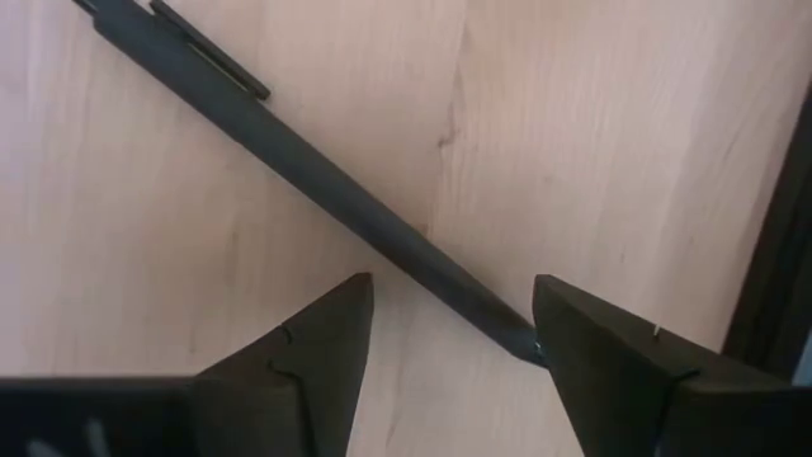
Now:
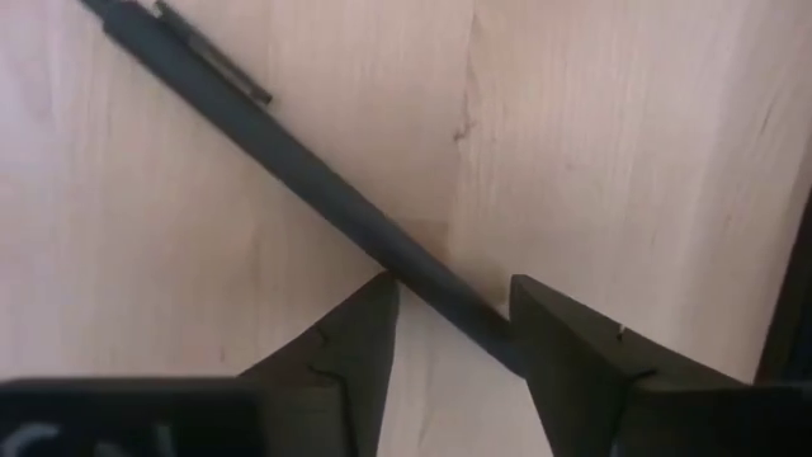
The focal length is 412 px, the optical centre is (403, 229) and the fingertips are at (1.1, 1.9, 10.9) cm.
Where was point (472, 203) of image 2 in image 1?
[452, 208]
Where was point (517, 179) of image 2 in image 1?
[496, 188]
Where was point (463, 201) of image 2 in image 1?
[444, 205]
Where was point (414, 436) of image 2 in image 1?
[383, 432]
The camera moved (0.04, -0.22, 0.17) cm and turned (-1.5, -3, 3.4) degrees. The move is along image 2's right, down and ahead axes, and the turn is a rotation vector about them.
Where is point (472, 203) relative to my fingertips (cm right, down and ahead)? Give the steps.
Same point in image 1: (452, 208)
Lens distortion: small
With the camera's turn undone = (452, 208) rotated by (1.5, 3, -3.4) degrees = (472, 193)
Shift in y = 193 − 203 = -10 px
Pixels from centre = 193 − 229 = -36 px
Depth = (focal length × move down − pixels from centre × move ahead) ÷ shift = (412 × (-0.22) − (-36) × 0.17) ÷ (-10) = (-90.64 − (-6.12)) ÷ (-10) = -84.52 ÷ (-10) = 8.5 cm
Right of the camera = (x − centre x) × depth ÷ focal length = (472 − 403) × 8.5 ÷ 412 = 1.4 cm
Down from the camera = (y − centre y) × depth ÷ focal length = (203 − 229) × 8.5 ÷ 412 = -0.5 cm
From the fingertips = (right, down, depth) − fingertips = (1.4, -0.5, 8.5) − (1.1, 1.9, 10.9) = (0.3, -2.4, -2.4) cm
Would the fingertips close on that exact spot? no
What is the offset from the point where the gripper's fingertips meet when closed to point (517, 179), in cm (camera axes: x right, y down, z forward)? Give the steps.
Same point in image 1: (496, 188)
Lens distortion: small, but the shift is too small to rely on once the turn is undone
Estimated depth ≈ 8.9 cm
Right of the camera = (x − centre x) × depth ÷ focal length = (517 − 403) × 8.9 ÷ 412 = 2.5 cm
Down from the camera = (y − centre y) × depth ÷ focal length = (179 − 229) × 8.9 ÷ 412 = -1.1 cm
From the fingertips = (right, down, depth) − fingertips = (2.5, -1.1, 8.9) − (1.1, 1.9, 10.9) = (1.4, -3.0, -2.0) cm
Would the fingertips close on that exact spot? no
